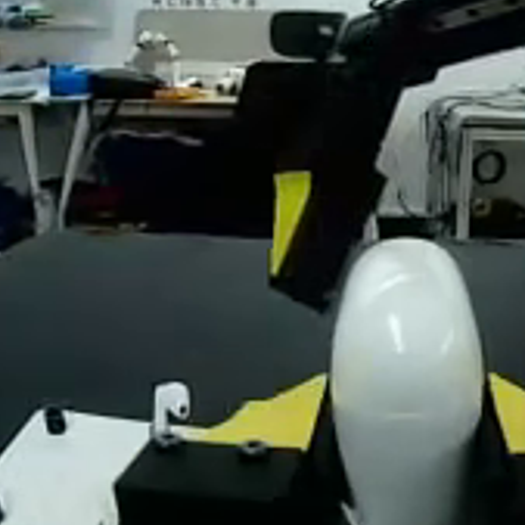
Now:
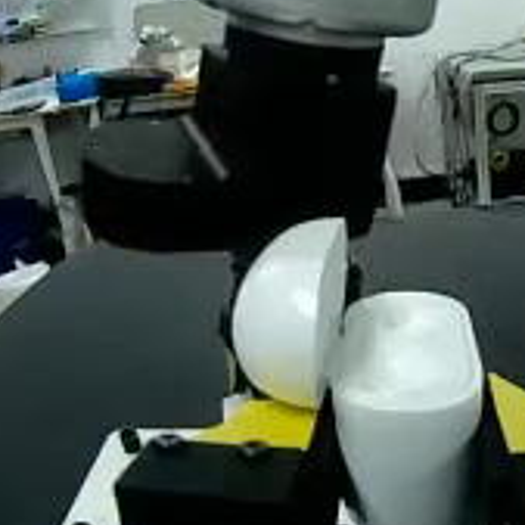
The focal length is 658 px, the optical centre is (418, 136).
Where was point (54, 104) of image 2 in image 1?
[44, 95]
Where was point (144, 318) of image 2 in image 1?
[94, 306]
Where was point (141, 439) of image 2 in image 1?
[67, 422]
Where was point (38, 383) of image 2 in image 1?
out of view
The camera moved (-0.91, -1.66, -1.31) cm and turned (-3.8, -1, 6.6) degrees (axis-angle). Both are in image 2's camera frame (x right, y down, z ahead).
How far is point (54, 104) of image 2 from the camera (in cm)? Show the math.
Match in image 1: (44, 95)
Lens distortion: too large to triangulate
Estimated depth ≈ 250.4 cm
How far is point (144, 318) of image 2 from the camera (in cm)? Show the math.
Match in image 1: (94, 306)
Lens distortion: too large to triangulate
Estimated depth ≈ 48.8 cm
